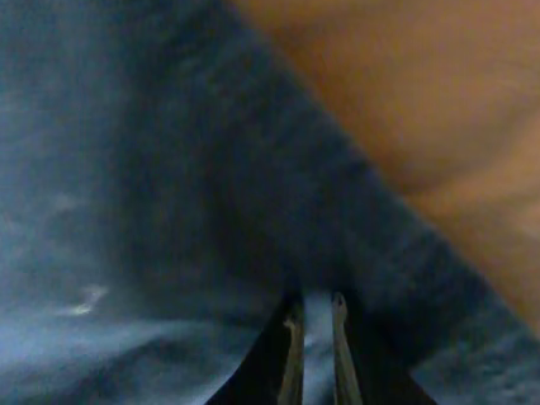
Could you tell me the side and height adjustment to line the gripper up with the hem at (341, 191)?
[A] 0 centimetres right and 3 centimetres up
[B] 0 centimetres right and 3 centimetres down
[A] 0 centimetres right and 3 centimetres up
Range to the hem at (341, 191)?
[A] 9 centimetres
[B] 4 centimetres
[A] 9 centimetres
